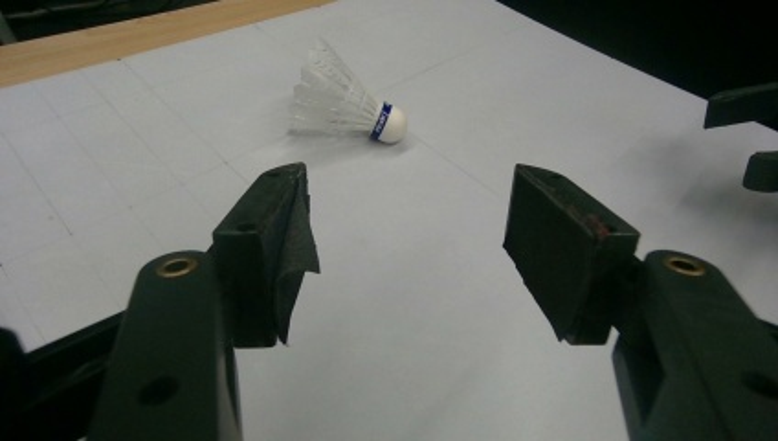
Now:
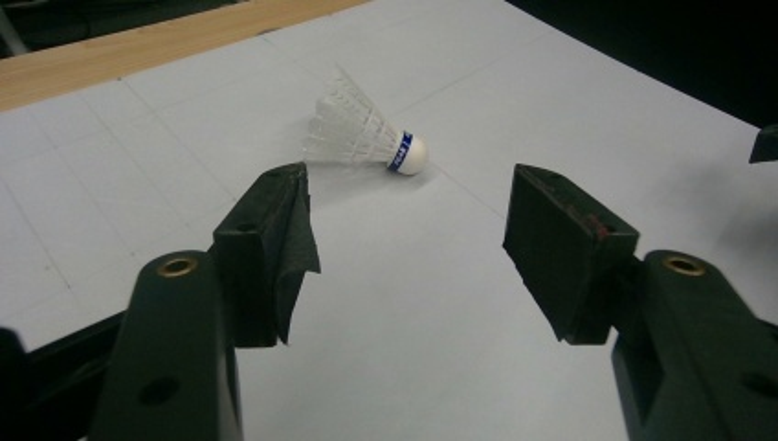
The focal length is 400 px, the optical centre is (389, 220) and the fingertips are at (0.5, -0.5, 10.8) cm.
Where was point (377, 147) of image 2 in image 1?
[359, 117]
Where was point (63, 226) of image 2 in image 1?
[65, 183]
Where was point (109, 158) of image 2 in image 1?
[109, 127]
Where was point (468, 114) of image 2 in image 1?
[448, 93]
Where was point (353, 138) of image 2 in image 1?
[336, 108]
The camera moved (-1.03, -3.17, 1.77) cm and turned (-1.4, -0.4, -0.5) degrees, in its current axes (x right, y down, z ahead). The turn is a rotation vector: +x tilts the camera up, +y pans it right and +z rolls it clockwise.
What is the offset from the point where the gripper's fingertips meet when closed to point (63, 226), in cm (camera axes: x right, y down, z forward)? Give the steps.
In image 1: (65, 183)
Lens distortion: small
Without the rotation = (65, 183) rotated by (1.4, 0.4, 0.5) degrees = (69, 171)
Disparity in y = 171 - 226 = -55 px
Pixels from centre = 171 - 220 = -49 px
Depth = (focal length * move down - pixels from centre * move ahead) / disparity = (400 * (-3.17) - (-49) * 1.77) / (-55) = (-1268 - (-86.73)) / (-55) = -1181.27 / (-55) = 21.5 cm
Right of the camera ≈ -17.8 cm
Down from the camera ≈ 0.3 cm
Offset = (right, down, depth) - fingertips = (-17.8, 0.3, 21.5) - (0.5, -0.5, 10.8) = (-18.3, 0.8, 10.7) cm
Is that point where the fingertips would close? no
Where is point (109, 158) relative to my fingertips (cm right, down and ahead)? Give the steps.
In image 1: (109, 127)
Lens distortion: small
Without the rotation = (109, 127) rotated by (1.4, 0.4, 0.5) degrees = (112, 115)
Disparity in y = 115 - 158 = -43 px
Pixels from centre = 115 - 220 = -105 px
Depth = (focal length * move down - pixels from centre * move ahead) / disparity = (400 * (-3.17) - (-105) * 1.77) / (-43) = (-1268 - (-185.85)) / (-43) = -1082.15 / (-43) = 25.2 cm
Right of the camera ≈ -17.9 cm
Down from the camera ≈ -3.9 cm
Offset = (right, down, depth) - fingertips = (-17.9, -3.9, 25.2) - (0.5, -0.5, 10.8) = (-18.4, -3.4, 14.4) cm
Is that point where the fingertips would close? no
